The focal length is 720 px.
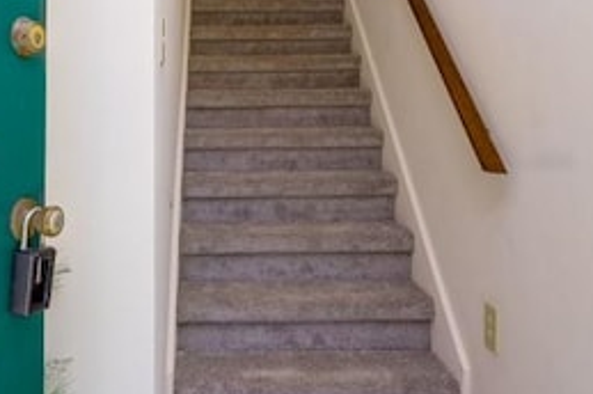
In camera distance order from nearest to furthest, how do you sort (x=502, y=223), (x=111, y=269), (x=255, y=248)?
(x=111, y=269)
(x=502, y=223)
(x=255, y=248)

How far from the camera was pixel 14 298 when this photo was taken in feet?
2.95

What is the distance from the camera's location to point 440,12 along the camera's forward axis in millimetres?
2317

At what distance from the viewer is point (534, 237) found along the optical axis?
5.74ft

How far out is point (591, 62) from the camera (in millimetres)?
1478

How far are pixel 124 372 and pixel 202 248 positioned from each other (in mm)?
1051

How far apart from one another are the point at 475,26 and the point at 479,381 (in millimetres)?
986

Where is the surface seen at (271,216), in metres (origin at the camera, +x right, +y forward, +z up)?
(-0.11, 2.77, -0.07)

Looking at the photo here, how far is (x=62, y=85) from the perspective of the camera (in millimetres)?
1423

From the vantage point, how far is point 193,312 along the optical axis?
2.32 meters

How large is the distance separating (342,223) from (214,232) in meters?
0.50

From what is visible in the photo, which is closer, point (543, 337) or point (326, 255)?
point (543, 337)

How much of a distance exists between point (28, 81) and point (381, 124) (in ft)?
7.31

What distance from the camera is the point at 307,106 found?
3.20 m

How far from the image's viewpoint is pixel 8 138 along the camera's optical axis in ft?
2.90

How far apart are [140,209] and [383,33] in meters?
1.83

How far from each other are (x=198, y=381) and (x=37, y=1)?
57.2 inches

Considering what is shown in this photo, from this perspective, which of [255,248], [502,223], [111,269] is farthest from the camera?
[255,248]

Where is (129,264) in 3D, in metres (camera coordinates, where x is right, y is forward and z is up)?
(-0.35, 1.49, -0.14)

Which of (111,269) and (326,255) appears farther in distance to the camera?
(326,255)

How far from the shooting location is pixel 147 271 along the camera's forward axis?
1.50 metres

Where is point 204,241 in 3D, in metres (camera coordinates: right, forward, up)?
(-0.34, 2.57, -0.16)
